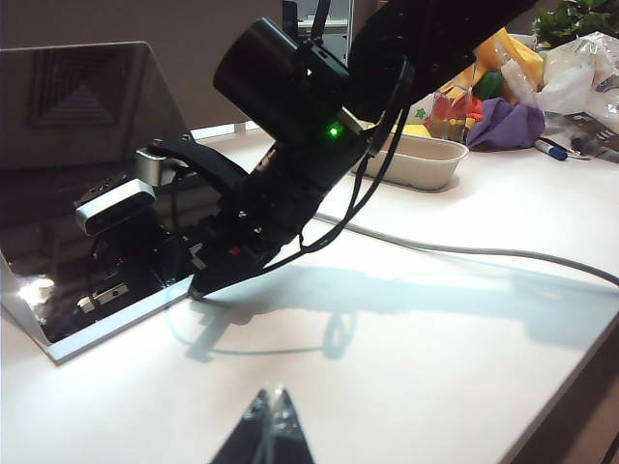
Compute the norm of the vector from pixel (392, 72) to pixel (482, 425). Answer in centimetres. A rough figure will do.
around 23 centimetres

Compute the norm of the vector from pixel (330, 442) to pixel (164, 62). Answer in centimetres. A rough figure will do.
around 64 centimetres

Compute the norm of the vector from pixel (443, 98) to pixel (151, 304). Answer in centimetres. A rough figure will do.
around 61 centimetres

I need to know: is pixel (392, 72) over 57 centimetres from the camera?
no

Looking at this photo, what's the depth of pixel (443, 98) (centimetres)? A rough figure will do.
around 77 centimetres

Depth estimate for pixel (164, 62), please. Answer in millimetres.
around 704 millimetres

